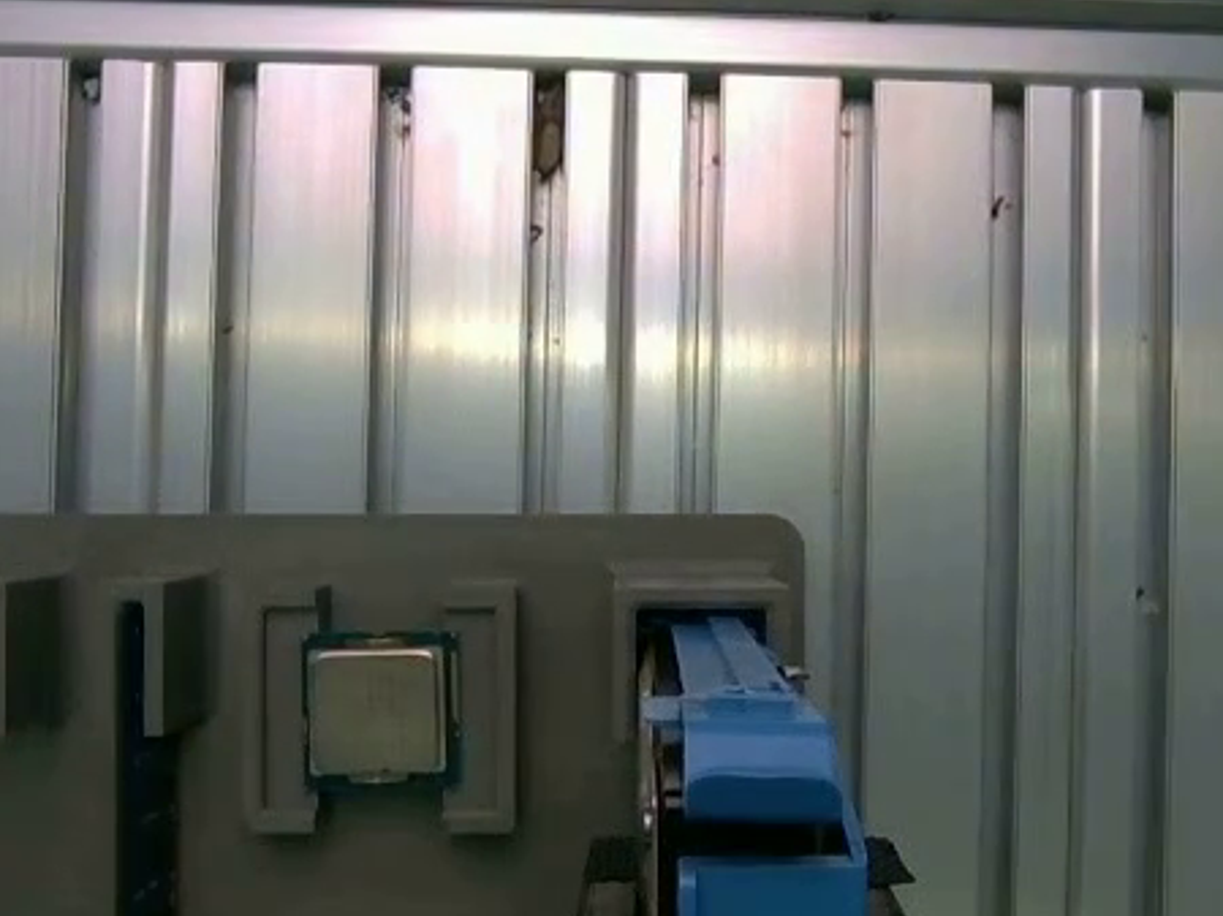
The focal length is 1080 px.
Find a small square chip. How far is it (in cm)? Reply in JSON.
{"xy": [381, 727], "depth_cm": 25.3}
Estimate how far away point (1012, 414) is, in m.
0.28
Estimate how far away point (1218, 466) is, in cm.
28.0
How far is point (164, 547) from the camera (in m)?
0.27
